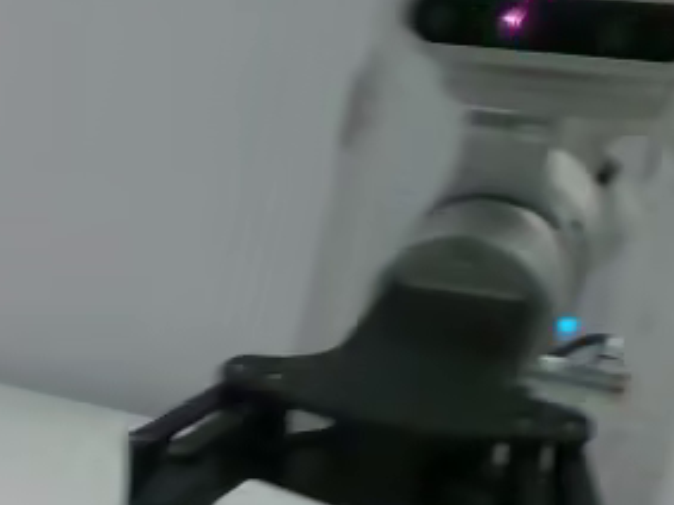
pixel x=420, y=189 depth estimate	0.849 meters.
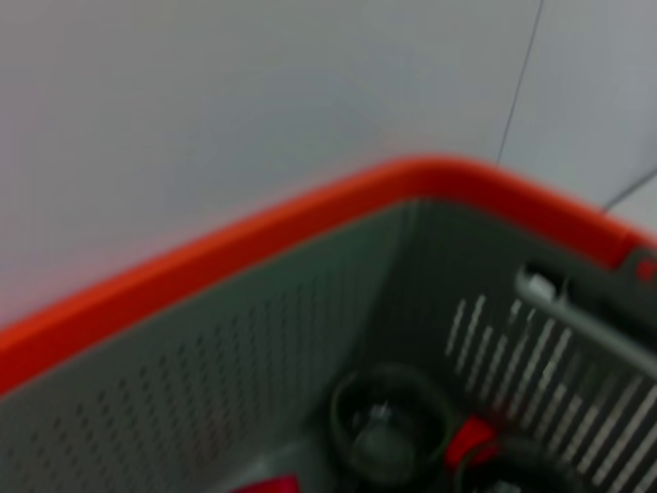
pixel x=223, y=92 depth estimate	0.248 meters.
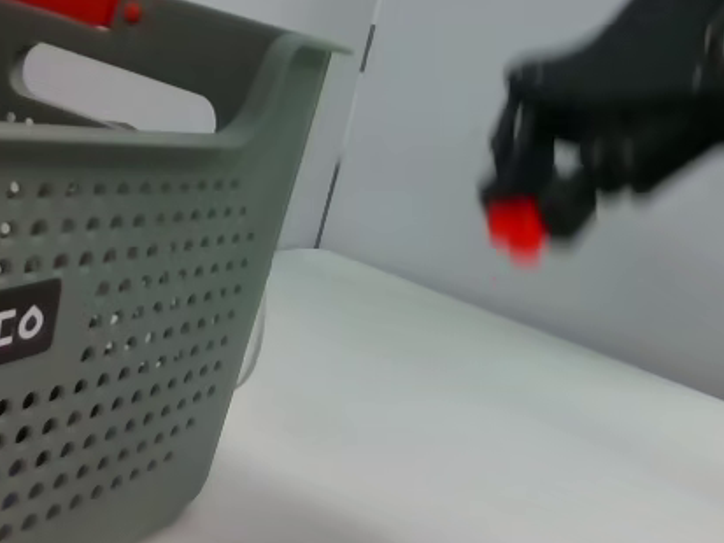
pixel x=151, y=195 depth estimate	0.320 meters.
